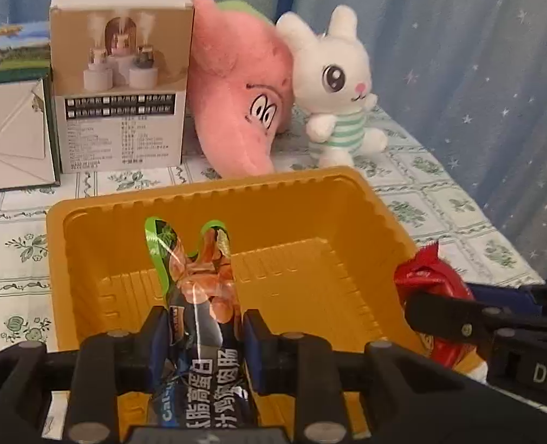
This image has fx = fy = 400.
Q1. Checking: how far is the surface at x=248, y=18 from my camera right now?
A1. 15.9 in

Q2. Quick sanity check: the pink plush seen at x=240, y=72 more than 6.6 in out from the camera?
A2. yes

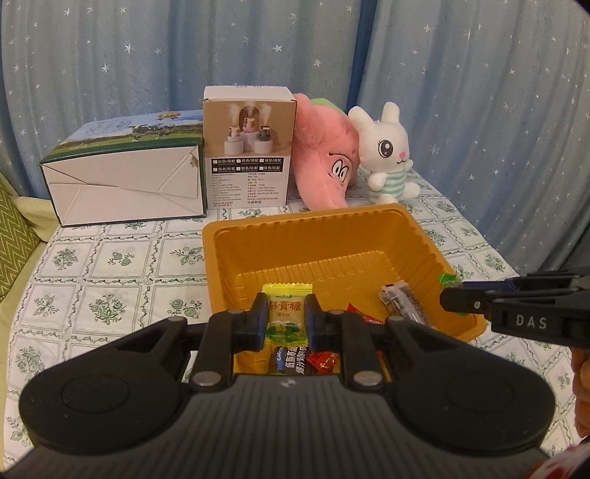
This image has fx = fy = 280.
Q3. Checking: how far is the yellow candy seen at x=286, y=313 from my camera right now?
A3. 5.8 in

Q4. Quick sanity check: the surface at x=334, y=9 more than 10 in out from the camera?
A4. yes

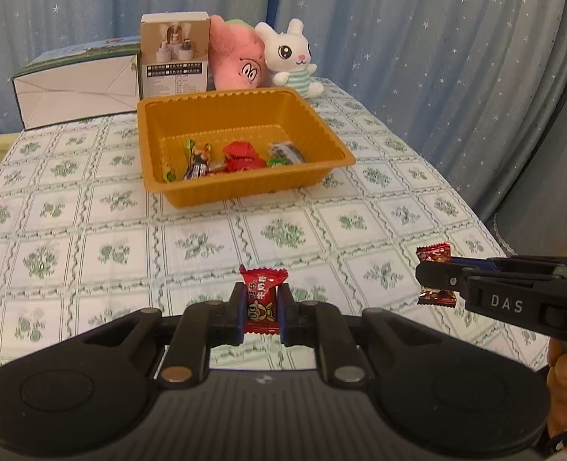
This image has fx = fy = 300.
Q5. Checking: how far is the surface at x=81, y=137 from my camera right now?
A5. 16.5 in

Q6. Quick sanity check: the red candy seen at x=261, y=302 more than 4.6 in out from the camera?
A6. yes

